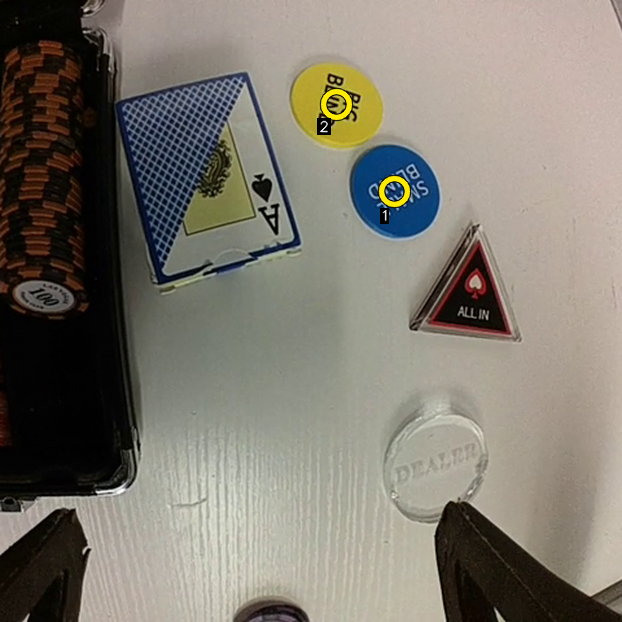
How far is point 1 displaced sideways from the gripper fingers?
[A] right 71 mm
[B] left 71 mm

A

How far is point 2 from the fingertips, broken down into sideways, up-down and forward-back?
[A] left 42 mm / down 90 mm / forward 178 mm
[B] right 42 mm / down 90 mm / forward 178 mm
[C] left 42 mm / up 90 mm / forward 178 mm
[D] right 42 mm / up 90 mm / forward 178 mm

D

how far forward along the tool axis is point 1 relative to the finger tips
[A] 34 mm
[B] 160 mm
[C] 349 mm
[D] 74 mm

B

